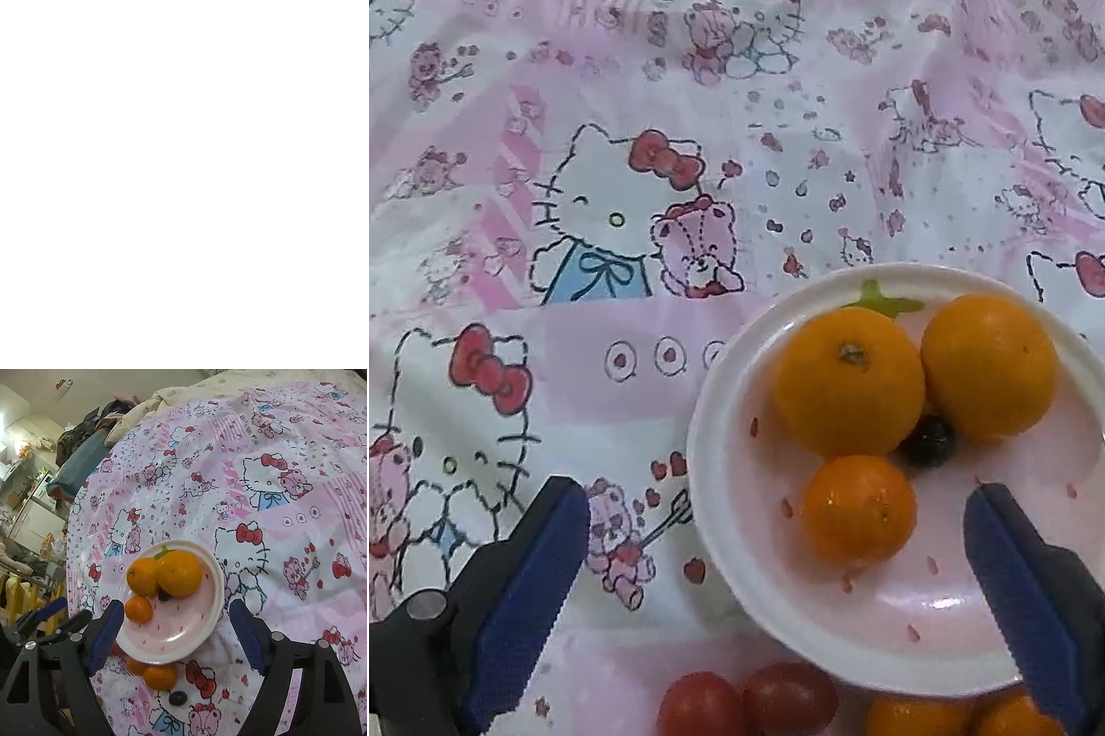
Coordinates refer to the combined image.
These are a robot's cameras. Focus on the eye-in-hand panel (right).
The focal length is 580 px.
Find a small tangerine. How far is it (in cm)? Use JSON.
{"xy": [858, 509], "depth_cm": 19.5}
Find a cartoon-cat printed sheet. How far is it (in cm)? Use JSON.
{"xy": [865, 111], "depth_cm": 33.8}
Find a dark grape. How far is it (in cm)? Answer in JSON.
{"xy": [929, 441], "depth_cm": 23.3}
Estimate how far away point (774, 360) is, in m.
0.26
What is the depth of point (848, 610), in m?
0.20
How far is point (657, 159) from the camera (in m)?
0.32
